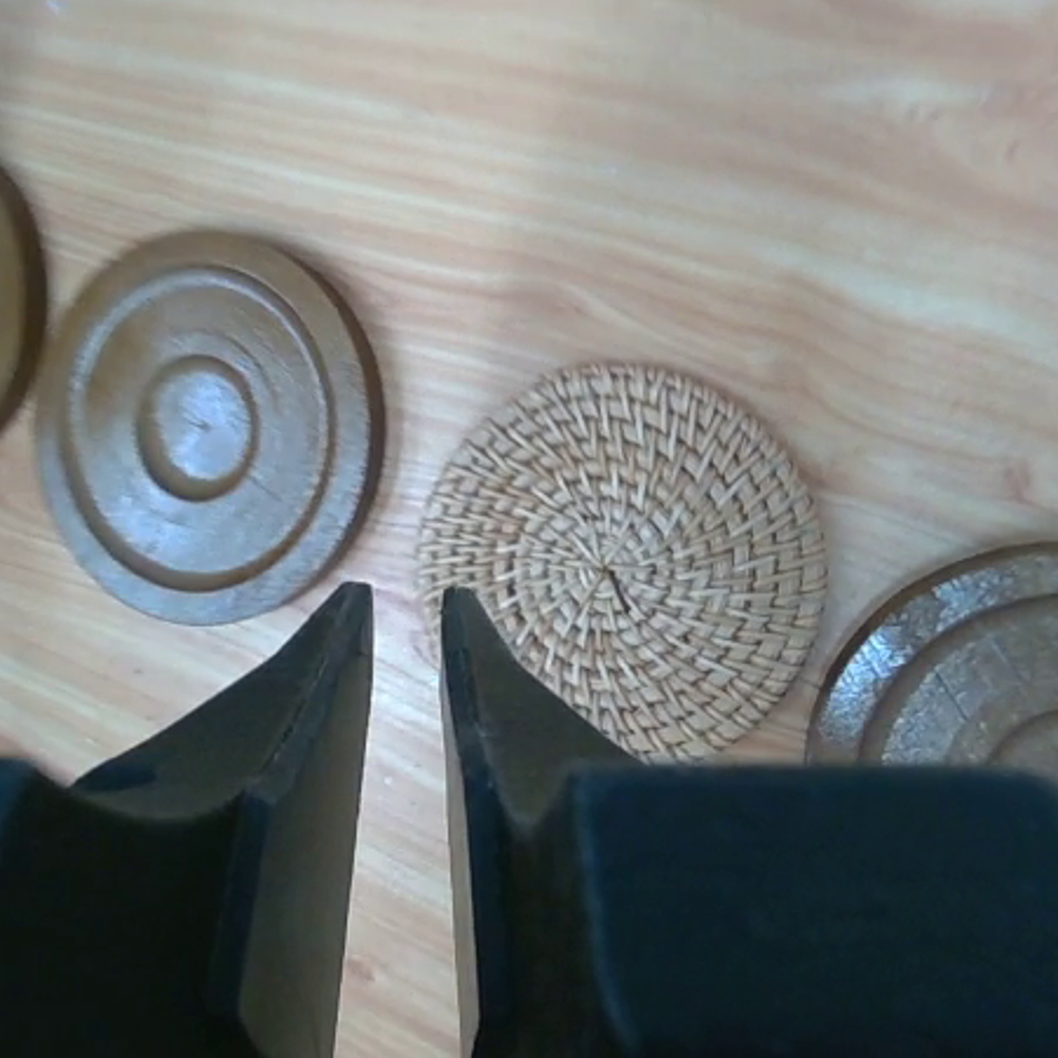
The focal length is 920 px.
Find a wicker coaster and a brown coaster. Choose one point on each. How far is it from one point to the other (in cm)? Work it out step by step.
Wicker coaster: pixel (629, 524), depth ≈ 21.9 cm
Brown coaster: pixel (207, 395), depth ≈ 25.5 cm
Difference in the image plane ≈ 11.6 cm
Depth difference = 25.5 − 21.9 = 3.6 cm
Distance = √(difference in the image plane² + depth difference²) = √(11.6² + 3.6²) = 12.1 cm
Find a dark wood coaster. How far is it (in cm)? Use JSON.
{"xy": [1047, 658], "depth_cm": 18.7}
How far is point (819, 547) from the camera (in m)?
0.21
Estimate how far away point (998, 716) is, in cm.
19.1
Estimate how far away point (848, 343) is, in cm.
20.5
